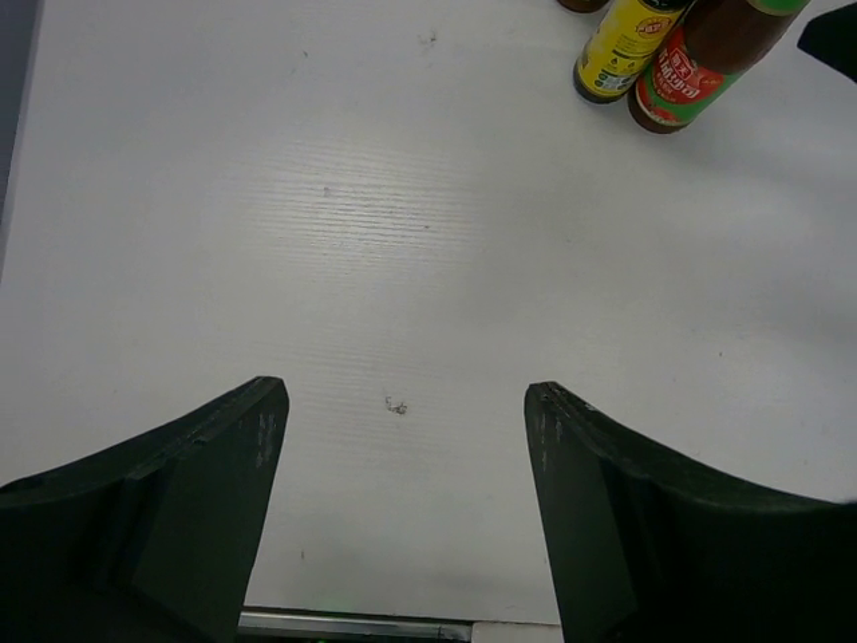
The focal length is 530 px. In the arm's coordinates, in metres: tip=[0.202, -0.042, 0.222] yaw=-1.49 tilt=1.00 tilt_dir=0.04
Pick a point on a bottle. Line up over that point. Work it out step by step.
Bottle: at (725, 36)
Spot straight below the gripper: (398, 389)
Offset right in the picture ≈ 0.177 m
Offset up in the picture ≈ 0.192 m
Picture right, in the arm's axes = (cos(yaw), sin(yaw)) = (cos(-1.49), sin(-1.49)) = (0.081, -0.997)
Picture up, in the arm's axes = (-sin(yaw), cos(yaw)) = (0.997, 0.081)
Move = offset right * picture right + offset up * picture up = 0.177 * (0.081, -0.997) + 0.192 * (0.997, 0.081) = (0.206, -0.161) m
New position = tip + move = (0.202, -0.042) + (0.206, -0.161) = (0.408, -0.203) m
Length of the move = sqrt(0.206^2 + (-0.161)^2) = 0.261 m
Already lined up (within 0.02 m)? 0.261 >= 0.02, so no
